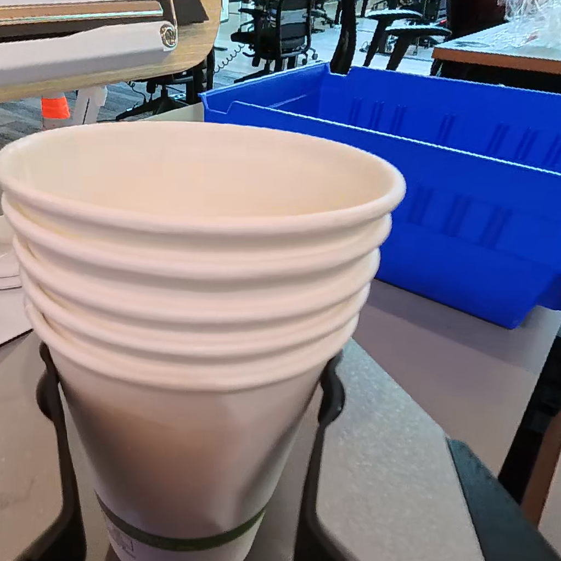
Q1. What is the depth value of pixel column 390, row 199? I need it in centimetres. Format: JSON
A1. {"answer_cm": 9.0}

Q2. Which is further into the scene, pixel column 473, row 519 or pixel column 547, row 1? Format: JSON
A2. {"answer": "pixel column 547, row 1"}

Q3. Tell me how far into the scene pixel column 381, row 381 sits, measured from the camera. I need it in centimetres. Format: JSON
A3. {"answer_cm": 10.8}

